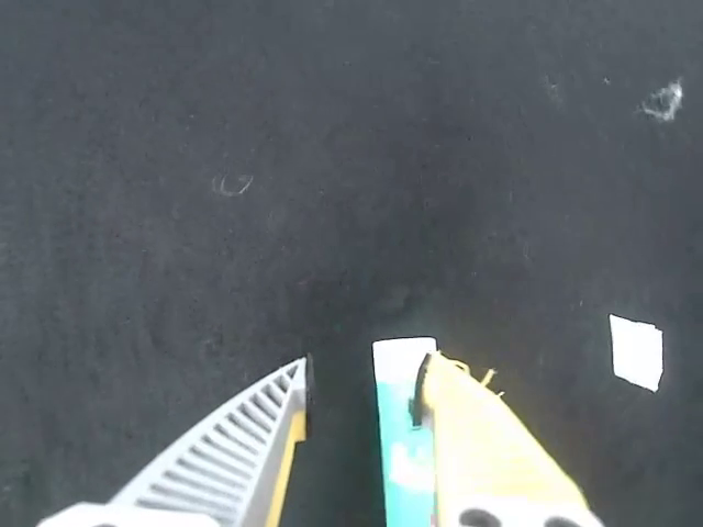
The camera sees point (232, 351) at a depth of 15.7 centimetres.
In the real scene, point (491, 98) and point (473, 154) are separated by 2.4 centimetres, point to point.
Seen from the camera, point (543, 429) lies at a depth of 17.9 centimetres.
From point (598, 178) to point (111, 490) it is 20.3 centimetres.
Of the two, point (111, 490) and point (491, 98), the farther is point (491, 98).
